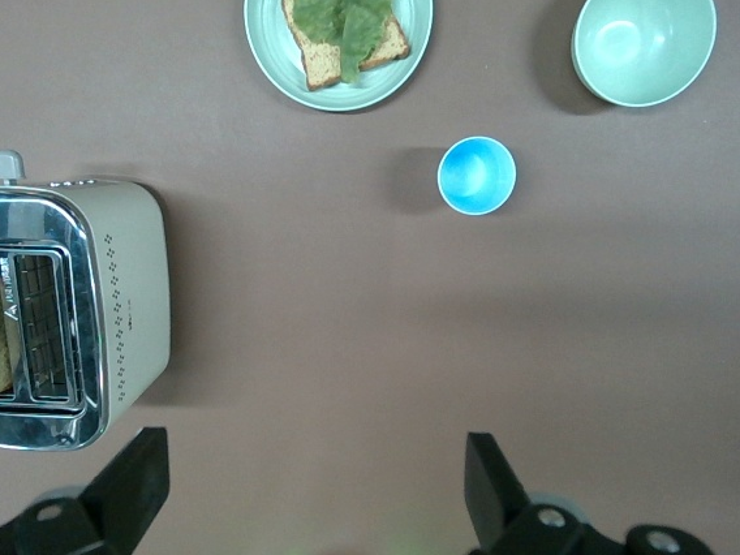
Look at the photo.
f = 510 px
To point the jaws dead-on at the toaster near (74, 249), how much should they move horizontally and vertically in the gripper's frame? Use a full sentence. Answer: Centering the claw on the toaster means moving it 0.229 m to the left and 0.055 m up.
how far forward along the approach axis is the toaster relative to the finger tips
Use a full sentence. Answer: Projected onto the approach axis, the distance from the fingertips to the toaster comes to 0.278 m.
